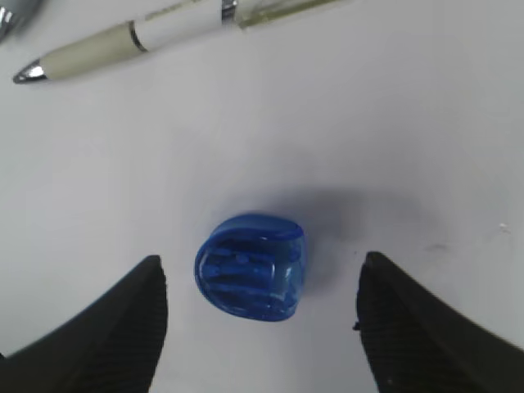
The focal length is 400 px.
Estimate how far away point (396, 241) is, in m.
0.154
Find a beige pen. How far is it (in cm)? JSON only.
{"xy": [139, 37], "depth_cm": 14.6}
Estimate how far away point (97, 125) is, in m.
0.164
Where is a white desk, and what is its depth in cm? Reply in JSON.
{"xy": [409, 123], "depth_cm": 14.5}
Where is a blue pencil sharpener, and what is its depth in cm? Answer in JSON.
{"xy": [252, 268], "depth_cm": 14.8}
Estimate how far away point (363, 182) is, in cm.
15.1
